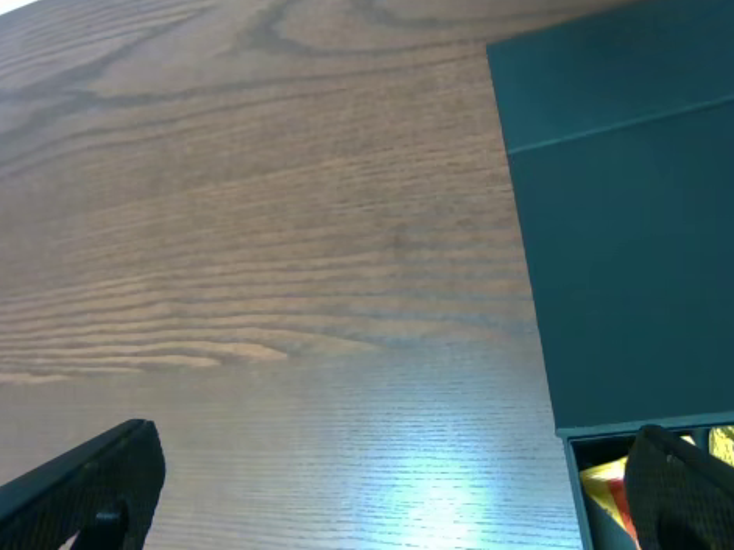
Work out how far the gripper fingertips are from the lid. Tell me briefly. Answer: approx 12.0 inches
